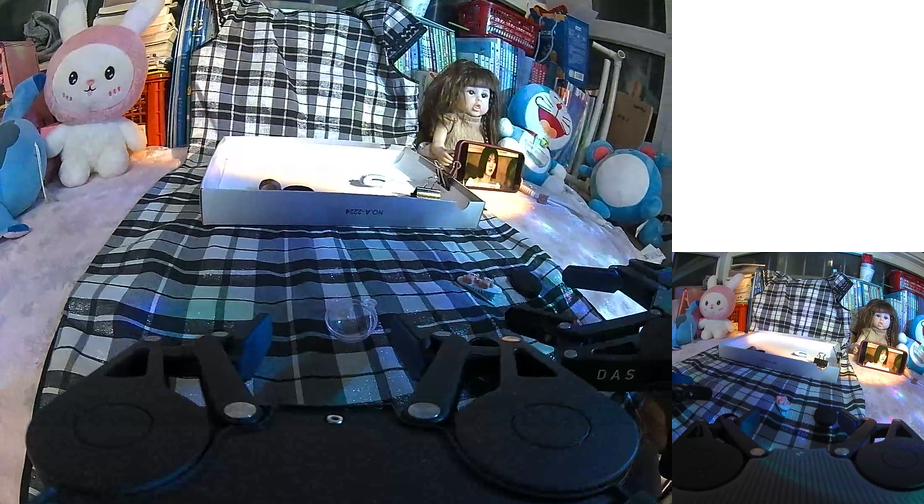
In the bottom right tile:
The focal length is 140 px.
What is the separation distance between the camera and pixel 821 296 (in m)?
0.480

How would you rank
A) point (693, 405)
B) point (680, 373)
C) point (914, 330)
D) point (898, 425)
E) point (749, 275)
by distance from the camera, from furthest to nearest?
point (749, 275) → point (914, 330) → point (680, 373) → point (693, 405) → point (898, 425)

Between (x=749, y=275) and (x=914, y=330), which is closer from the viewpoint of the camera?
(x=914, y=330)

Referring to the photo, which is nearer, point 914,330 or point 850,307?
point 914,330

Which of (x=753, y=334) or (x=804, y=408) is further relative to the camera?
(x=753, y=334)

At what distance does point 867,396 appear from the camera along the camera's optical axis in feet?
0.828

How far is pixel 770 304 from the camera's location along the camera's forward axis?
0.507 metres

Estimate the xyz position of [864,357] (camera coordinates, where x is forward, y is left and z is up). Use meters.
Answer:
(0.390, -0.195, 0.060)

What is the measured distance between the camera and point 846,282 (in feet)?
1.291

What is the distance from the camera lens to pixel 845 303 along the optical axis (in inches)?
20.91

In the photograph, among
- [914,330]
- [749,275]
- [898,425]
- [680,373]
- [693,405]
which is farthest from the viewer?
[749,275]

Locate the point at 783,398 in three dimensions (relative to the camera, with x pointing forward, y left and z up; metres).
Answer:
(0.211, 0.021, -0.029)

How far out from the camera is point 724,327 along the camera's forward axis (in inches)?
20.49

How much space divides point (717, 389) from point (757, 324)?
15.18 inches

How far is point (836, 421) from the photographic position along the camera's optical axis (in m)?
0.191

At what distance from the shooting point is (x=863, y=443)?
63mm

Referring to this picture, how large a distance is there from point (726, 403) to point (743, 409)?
0.031m

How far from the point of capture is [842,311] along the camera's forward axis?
0.451m

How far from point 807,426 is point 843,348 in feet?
1.142

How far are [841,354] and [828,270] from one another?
650 mm

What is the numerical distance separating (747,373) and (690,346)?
0.332m

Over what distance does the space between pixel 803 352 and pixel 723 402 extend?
28.1 cm

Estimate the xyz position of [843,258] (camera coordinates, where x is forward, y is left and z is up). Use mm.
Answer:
(594, -262, 693)
